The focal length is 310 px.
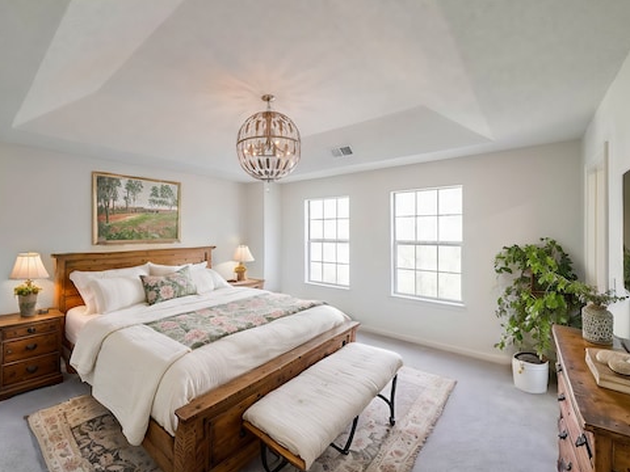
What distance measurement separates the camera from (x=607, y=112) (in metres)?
2.31

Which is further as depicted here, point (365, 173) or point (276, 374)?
point (365, 173)

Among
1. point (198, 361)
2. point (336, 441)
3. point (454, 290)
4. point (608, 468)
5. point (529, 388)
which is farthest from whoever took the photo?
point (454, 290)

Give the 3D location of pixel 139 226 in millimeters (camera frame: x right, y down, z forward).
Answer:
(-2289, -128, 3783)

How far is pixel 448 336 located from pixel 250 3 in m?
3.97

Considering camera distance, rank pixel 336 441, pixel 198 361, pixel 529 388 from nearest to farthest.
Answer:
1. pixel 198 361
2. pixel 336 441
3. pixel 529 388

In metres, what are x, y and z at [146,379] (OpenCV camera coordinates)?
(-1.05, 0.89, 1.81)

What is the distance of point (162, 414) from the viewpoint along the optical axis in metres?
1.70

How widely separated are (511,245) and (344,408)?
282cm

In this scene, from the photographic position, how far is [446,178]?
4.03 m

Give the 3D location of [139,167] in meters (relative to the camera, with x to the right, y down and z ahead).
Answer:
(-2.28, -0.89, 3.77)

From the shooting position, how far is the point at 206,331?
2.30 m

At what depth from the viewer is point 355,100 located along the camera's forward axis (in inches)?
109

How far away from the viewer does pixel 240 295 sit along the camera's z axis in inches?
139

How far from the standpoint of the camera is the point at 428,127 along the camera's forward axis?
3.15 metres

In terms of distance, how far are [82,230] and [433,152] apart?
4.06 m

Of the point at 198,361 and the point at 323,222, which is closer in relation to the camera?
the point at 198,361

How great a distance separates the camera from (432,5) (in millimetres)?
1570

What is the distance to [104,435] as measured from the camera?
81.7 inches

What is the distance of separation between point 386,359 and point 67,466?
2216 millimetres

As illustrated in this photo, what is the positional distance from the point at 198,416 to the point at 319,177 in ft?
13.0

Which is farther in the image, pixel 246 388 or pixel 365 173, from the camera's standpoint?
pixel 365 173

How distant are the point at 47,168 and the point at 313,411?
11.6 ft
